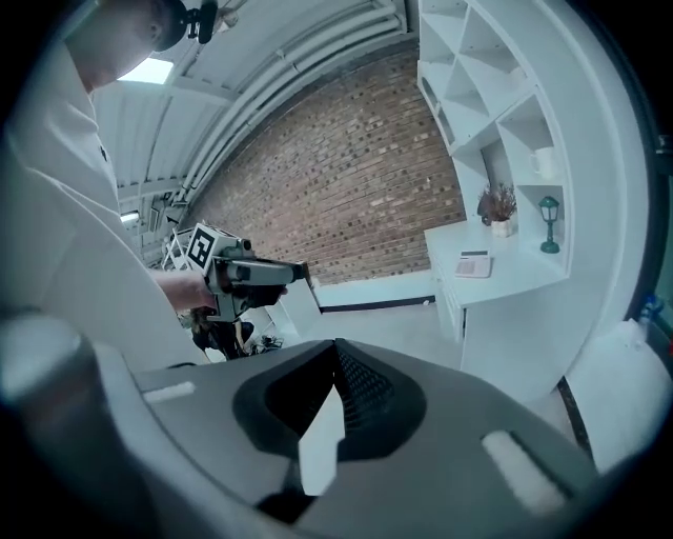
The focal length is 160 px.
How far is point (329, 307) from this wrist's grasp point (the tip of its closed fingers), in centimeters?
196.1

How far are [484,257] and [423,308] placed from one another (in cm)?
113.7

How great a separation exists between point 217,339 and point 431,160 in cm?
257.9

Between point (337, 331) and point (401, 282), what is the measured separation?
839 millimetres

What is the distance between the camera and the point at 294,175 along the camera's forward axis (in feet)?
5.13

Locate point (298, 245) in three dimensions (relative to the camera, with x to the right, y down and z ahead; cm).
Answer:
(-47.1, -22.1, 189.2)

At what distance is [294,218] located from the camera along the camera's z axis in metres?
1.76

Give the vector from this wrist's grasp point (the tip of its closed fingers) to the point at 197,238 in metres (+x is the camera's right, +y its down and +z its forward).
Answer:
(-0.217, -0.094, 0.099)

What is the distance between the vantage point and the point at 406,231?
4.468 feet

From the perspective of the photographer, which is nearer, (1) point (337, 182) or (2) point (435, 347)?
(2) point (435, 347)

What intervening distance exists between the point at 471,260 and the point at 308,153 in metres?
1.65

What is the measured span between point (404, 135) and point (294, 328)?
2.12 metres

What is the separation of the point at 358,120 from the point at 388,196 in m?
0.76

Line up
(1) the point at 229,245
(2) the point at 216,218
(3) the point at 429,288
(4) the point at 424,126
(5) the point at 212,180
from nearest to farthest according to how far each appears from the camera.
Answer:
(1) the point at 229,245, (4) the point at 424,126, (3) the point at 429,288, (5) the point at 212,180, (2) the point at 216,218

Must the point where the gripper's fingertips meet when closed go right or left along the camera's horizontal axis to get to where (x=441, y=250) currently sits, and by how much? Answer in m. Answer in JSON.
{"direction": "right", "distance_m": 0.555}

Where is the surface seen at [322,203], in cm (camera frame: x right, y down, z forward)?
(-15.1, -62.1, 157.6)

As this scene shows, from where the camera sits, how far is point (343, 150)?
1.29 meters

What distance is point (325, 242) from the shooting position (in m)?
1.73

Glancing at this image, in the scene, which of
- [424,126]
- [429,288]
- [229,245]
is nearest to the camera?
[229,245]

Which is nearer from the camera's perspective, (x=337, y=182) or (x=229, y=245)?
(x=229, y=245)

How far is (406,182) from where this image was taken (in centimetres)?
121.0

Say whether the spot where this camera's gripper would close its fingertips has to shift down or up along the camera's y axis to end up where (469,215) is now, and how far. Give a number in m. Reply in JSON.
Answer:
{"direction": "up", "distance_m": 0.429}

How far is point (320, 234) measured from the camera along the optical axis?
1719 millimetres

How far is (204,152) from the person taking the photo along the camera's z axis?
141.3 centimetres

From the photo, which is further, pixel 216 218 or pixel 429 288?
pixel 216 218

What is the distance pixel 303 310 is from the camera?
177.4 cm

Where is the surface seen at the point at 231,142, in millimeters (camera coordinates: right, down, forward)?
(-1331, -1539, 1504)
